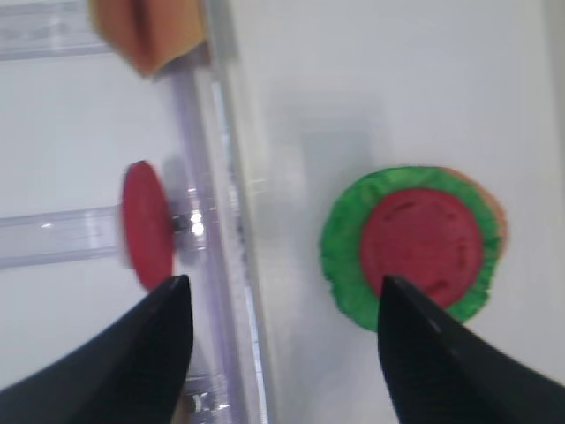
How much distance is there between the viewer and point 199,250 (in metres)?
0.29

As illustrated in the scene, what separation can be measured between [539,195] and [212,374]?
268 millimetres

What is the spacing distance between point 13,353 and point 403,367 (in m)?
0.28

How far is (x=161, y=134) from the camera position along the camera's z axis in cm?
28.7

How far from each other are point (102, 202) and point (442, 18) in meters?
0.26

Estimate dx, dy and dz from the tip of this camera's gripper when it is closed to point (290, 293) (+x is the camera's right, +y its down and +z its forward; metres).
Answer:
(0.004, 0.042, 0.179)

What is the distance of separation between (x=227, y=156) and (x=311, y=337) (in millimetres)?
138

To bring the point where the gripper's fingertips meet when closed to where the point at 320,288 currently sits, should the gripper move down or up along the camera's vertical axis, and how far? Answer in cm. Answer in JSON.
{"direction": "down", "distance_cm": 3.9}

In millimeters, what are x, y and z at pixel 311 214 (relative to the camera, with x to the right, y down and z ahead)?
(19, 15, 299)

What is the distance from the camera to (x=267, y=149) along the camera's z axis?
0.29 m

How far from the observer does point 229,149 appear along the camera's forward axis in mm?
292

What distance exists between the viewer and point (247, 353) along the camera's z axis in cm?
29.6

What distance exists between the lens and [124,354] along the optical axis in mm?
78

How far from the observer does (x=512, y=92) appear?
0.31 m

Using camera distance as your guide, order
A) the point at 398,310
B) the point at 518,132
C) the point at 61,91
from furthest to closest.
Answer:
the point at 518,132 → the point at 61,91 → the point at 398,310

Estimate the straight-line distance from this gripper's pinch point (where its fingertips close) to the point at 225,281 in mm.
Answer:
180

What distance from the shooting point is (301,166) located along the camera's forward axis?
298mm

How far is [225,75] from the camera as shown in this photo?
11.43 inches

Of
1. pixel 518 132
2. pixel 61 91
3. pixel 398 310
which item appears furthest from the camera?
pixel 518 132

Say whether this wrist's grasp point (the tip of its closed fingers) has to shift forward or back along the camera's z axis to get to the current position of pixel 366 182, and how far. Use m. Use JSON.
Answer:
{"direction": "forward", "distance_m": 0.156}

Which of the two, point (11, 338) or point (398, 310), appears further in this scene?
point (11, 338)

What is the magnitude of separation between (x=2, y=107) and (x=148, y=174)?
0.11 meters

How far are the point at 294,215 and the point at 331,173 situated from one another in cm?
3.9

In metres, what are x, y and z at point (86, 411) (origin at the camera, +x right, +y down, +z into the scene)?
(-0.028, 0.031, 0.061)

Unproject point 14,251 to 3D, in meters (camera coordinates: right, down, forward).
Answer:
(-0.173, 0.038, 0.281)

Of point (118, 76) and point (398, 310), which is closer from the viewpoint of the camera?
point (398, 310)
